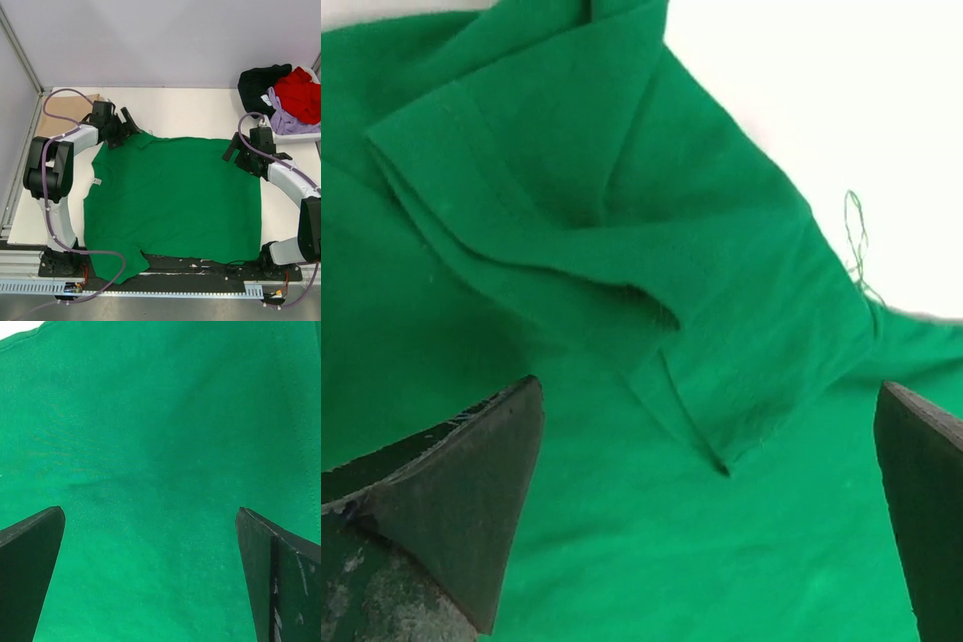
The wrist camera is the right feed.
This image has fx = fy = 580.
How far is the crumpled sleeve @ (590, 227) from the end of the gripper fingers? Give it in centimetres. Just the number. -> 5.3
